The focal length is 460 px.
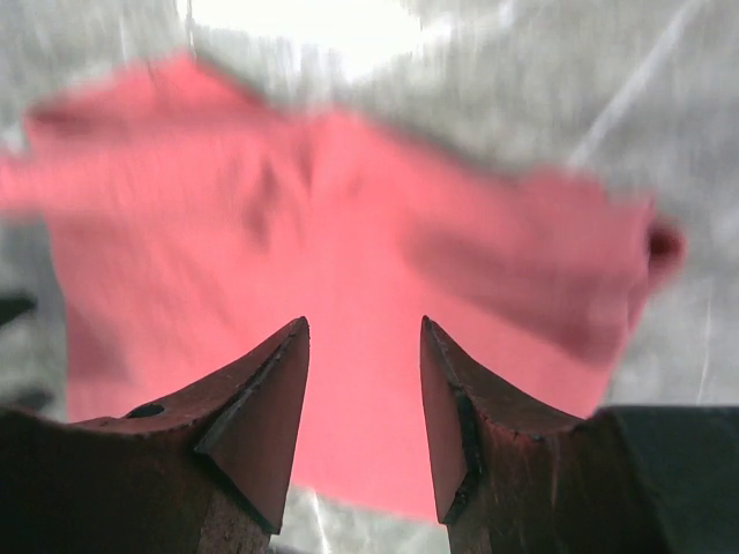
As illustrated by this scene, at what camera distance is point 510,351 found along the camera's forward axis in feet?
0.674

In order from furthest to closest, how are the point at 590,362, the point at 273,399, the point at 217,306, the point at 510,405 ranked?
the point at 217,306, the point at 590,362, the point at 273,399, the point at 510,405

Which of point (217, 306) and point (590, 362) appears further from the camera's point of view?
point (217, 306)

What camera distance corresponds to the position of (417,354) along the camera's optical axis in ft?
0.744

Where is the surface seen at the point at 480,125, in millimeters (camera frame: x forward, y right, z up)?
(196, 44, 65)

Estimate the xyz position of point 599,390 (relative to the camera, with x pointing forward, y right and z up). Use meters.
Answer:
(0.198, 0.097, -0.051)

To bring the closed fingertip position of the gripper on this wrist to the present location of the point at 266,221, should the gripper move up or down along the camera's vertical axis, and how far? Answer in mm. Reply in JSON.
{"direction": "up", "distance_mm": 43}

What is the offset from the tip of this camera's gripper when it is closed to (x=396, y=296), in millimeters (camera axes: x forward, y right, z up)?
(69, 14, 8)

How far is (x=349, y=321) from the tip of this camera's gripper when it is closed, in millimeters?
81

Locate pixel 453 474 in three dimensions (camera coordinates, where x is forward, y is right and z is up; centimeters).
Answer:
(8.2, 1.4, -3.6)

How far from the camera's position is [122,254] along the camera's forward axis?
22.9 cm

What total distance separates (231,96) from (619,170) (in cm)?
17.7

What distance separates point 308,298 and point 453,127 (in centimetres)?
10.8

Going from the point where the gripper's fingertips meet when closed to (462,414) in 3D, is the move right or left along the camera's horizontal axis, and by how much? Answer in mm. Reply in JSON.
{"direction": "right", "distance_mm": 19}

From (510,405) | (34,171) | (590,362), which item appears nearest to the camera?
(510,405)

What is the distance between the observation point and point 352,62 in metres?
0.198

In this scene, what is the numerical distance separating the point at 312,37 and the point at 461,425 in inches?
7.21

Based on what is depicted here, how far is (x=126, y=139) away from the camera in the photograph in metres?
0.172

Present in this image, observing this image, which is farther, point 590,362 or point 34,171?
point 590,362

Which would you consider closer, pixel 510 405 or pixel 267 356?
pixel 510 405

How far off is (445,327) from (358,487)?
112 millimetres

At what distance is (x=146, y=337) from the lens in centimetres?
24.0

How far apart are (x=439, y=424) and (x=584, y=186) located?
137mm

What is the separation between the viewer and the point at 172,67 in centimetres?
21.4

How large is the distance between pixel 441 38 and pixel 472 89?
24 millimetres

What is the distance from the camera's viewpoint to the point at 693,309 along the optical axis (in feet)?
0.674

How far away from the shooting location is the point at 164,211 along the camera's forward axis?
0.188 metres
